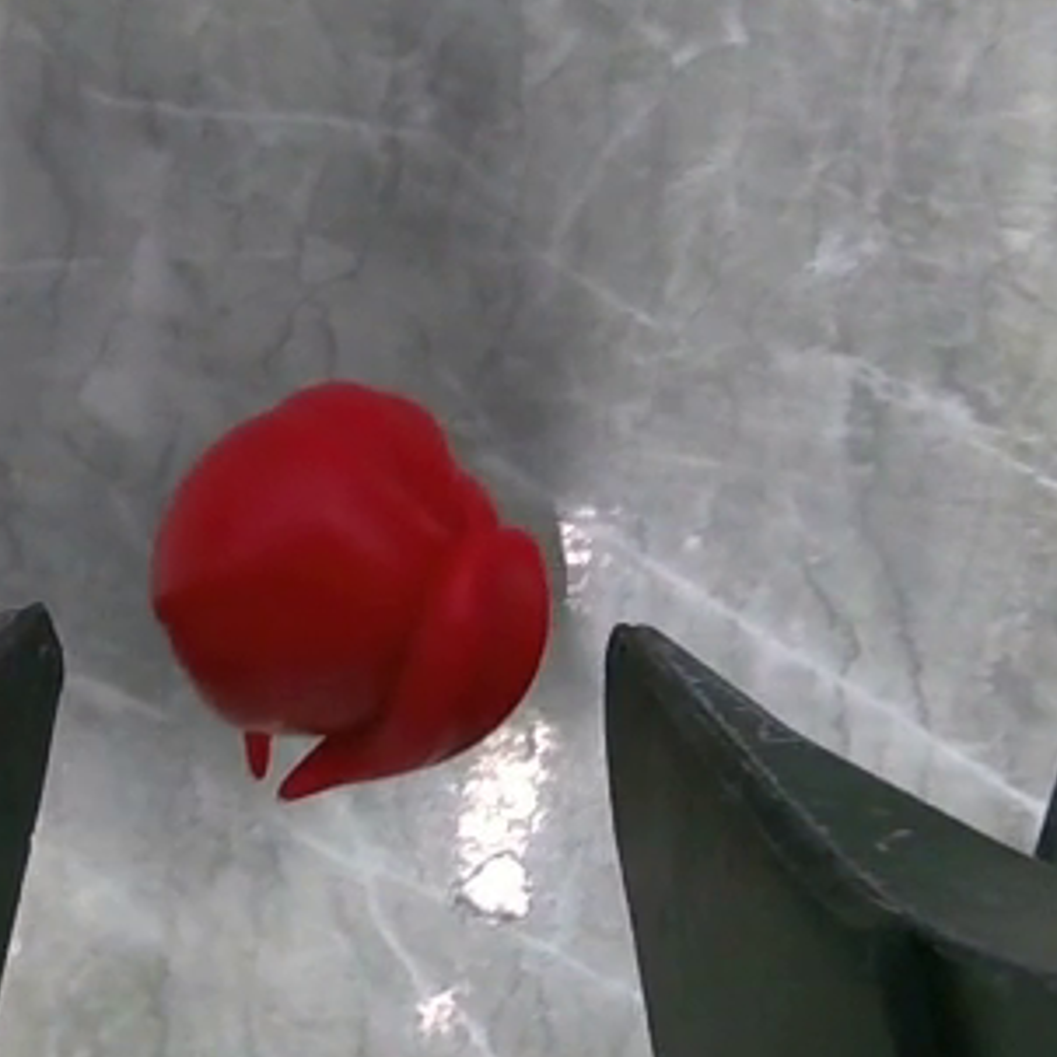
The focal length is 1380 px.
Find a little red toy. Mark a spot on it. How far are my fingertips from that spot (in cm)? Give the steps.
Where the fingertips would meet: at (325, 655), depth: about 14.9 cm
Little red toy: at (351, 596), depth: about 11.8 cm
Ahead = object depth - fingertip depth = 11.8 - 14.9 = -3.1 cm
Right of the fingertips: about 0.3 cm
Down from the fingertips: about -0.9 cm
Distance = sqrt(ahead^2 + right^2 + down^2) = sqrt((-3.1)^2 + 0.3^2 + (-0.9)^2) = 3.2 cm
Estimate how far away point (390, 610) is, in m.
0.12
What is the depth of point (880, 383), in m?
0.17
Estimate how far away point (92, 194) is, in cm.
15.7
